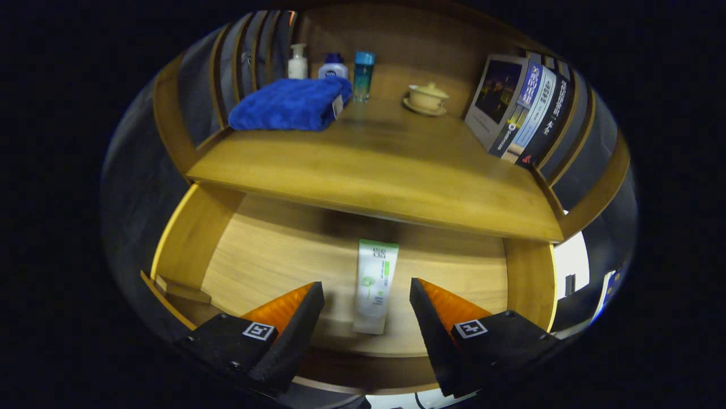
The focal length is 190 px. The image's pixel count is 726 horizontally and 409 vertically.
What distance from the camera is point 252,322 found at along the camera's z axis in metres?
0.062

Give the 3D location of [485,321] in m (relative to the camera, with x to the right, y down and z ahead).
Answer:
(0.055, 0.059, 0.059)

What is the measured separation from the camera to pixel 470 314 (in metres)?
0.075

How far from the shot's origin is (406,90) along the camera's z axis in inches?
13.93

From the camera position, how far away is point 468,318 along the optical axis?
0.071 metres

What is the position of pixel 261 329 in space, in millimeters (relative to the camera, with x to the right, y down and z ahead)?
(-49, 62, 58)

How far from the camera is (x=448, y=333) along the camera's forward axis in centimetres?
6.4

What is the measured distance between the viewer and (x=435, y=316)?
82 millimetres

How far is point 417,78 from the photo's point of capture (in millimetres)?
326

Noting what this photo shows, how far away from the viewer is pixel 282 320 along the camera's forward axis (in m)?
0.077
